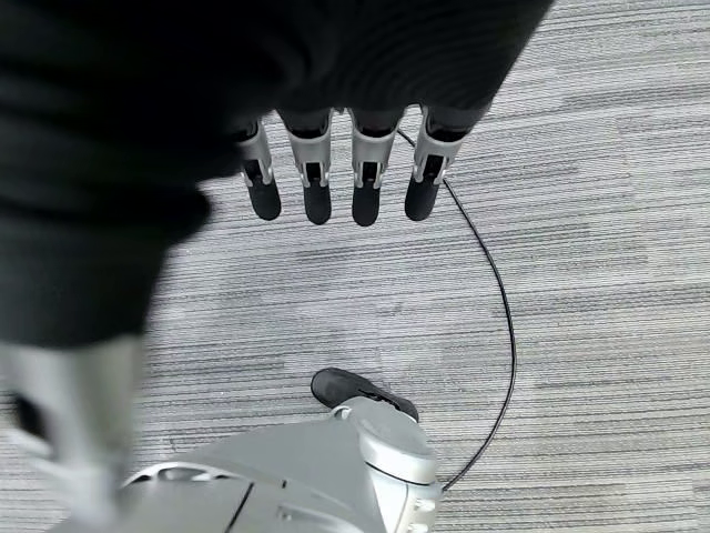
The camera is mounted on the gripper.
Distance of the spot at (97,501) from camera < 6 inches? yes
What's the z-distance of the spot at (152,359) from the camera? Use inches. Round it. 24 inches
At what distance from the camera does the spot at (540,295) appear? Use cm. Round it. 55 centimetres
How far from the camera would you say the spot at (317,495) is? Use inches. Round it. 5 inches
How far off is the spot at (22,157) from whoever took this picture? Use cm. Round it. 6 centimetres
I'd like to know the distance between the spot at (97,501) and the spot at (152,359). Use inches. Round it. 22 inches
